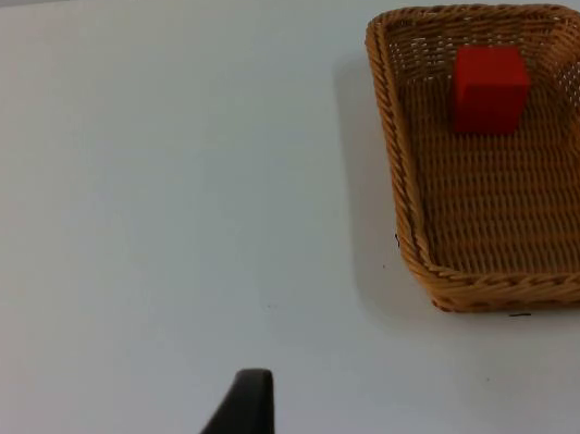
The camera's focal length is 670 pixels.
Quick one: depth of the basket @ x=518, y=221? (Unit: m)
0.488
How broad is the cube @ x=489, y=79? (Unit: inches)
2.2
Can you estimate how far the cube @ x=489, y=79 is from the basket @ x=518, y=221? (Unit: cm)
11.0
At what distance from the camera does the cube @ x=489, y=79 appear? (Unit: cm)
50.7
